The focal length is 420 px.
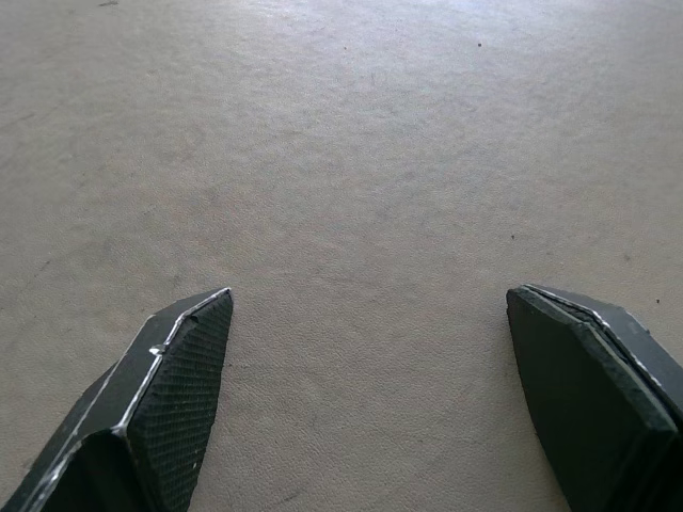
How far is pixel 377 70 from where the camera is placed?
0.497 feet

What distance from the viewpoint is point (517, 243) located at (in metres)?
0.117

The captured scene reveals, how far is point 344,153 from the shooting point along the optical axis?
0.432 ft

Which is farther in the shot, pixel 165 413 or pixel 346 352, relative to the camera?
pixel 346 352

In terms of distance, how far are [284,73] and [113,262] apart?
0.286ft

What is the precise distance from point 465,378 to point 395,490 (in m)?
0.029

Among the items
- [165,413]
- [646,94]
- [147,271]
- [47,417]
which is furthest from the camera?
[646,94]

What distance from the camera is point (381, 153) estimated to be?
0.132 meters

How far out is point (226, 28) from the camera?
16.5 cm

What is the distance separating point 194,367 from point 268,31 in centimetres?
13.9

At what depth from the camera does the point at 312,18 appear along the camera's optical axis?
0.169 meters

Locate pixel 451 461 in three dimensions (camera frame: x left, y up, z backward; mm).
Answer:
(-24, -42, -88)

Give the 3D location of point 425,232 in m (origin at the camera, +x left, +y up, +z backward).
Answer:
(-0.025, 0.007, -0.118)

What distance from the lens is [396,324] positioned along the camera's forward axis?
0.339 feet

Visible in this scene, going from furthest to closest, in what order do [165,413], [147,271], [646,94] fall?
[646,94] → [147,271] → [165,413]

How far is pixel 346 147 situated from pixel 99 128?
80 mm

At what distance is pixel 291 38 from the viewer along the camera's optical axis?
16.2 centimetres

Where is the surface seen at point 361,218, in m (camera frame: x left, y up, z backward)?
(-0.007, 0.011, -0.119)

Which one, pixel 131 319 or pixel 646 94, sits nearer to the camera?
pixel 131 319

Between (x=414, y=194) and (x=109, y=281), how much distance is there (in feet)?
0.282

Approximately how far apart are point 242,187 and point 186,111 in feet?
0.129

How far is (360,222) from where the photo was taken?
0.119 meters

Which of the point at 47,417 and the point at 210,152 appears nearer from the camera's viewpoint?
the point at 47,417
